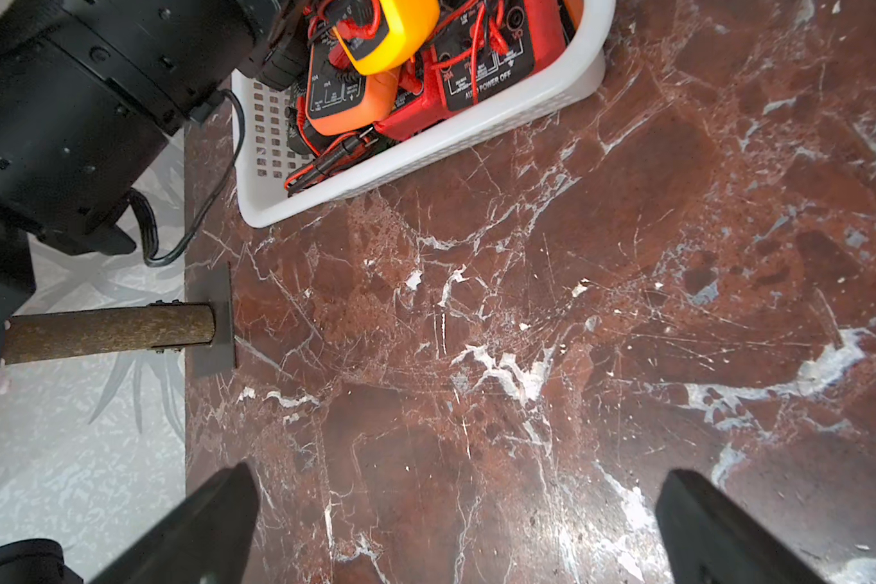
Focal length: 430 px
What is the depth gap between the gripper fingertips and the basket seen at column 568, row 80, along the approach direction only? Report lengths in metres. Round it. 0.15 metres from the fingertips.
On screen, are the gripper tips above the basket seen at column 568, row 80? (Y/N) N.
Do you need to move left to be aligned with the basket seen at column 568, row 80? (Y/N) N
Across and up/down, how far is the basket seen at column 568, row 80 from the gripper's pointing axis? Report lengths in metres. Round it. Go 0.05 metres to the right and 0.06 metres up.
